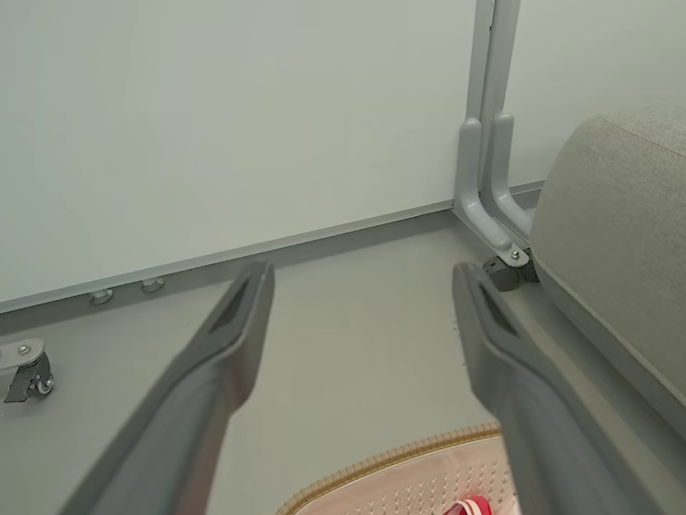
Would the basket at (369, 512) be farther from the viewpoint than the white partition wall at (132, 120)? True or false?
false
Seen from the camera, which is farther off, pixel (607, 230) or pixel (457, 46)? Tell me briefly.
I think pixel (457, 46).
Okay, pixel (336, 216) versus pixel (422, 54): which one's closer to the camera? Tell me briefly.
Pixel (422, 54) is closest.
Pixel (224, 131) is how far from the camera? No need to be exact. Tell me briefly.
It's 25 inches away.
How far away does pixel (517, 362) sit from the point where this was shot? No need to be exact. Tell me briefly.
Pixel (517, 362) sits about 3 inches away.
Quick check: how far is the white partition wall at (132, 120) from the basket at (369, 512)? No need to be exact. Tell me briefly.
I'd say 22 inches.
